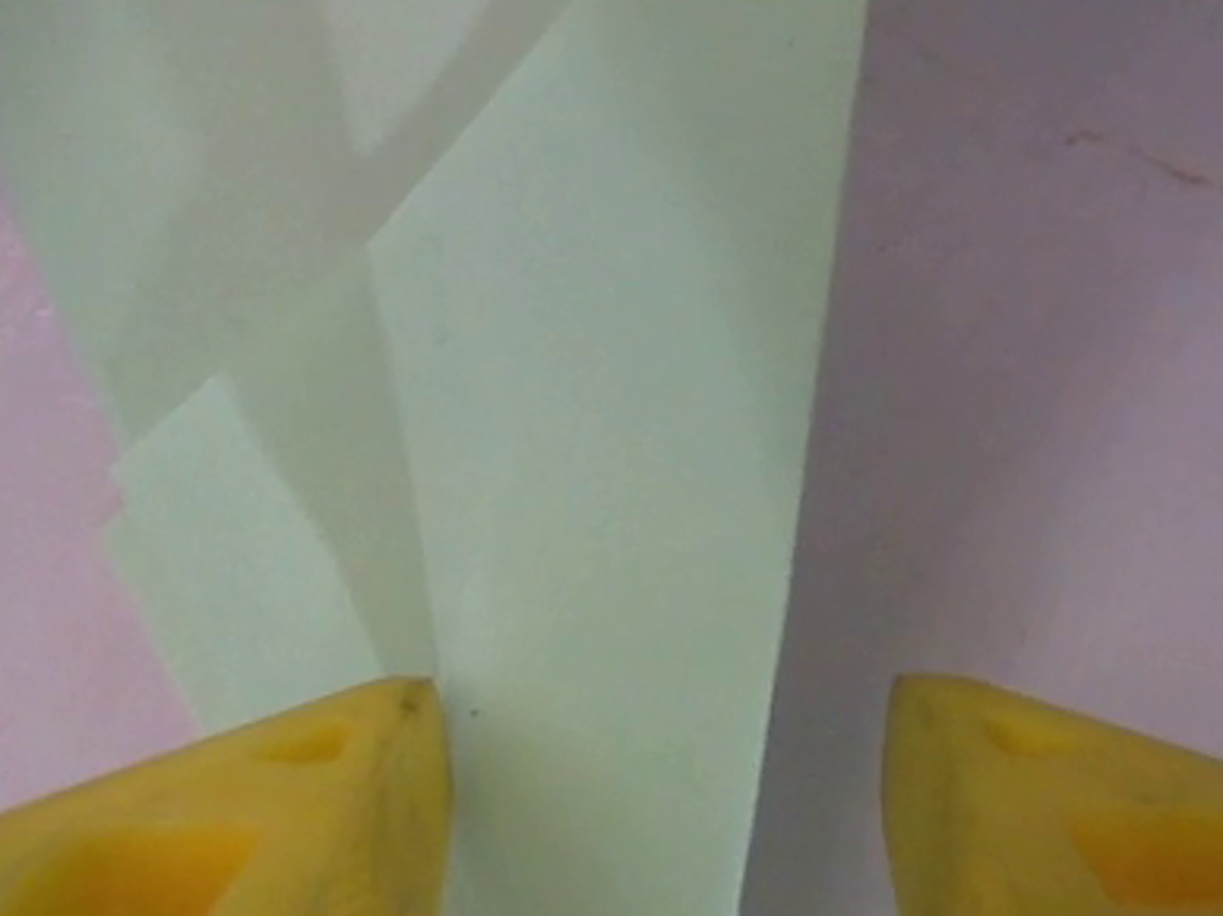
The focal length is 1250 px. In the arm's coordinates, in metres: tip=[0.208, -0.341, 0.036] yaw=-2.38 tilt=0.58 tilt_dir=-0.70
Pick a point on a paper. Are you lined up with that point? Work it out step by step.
Paper: pixel (576, 409)
Going straight down, the gripper lands at: (677, 692)
Error right in the image: about -0.009 m
Error up in the image: about 0.025 m
Image right, in the arm's axes = (cos(yaw), sin(yaw)) = (cos(-2.38), sin(-2.38)) = (-0.724, -0.690)
Image up, in the arm's axes = (-sin(yaw), cos(yaw)) = (0.690, -0.724)
Move = error right * image right + error up * image up = -0.009 * (-0.724, -0.690) + 0.025 * (0.690, -0.724) = (0.024, -0.012) m
Target = tip + move = (0.208, -0.341) + (0.024, -0.012) = (0.232, -0.353) m
Length of the move = sqrt(0.024^2 + (-0.012)^2) = 0.027 m
Lined up (within 0.02 m)? 0.027 >= 0.02, so no
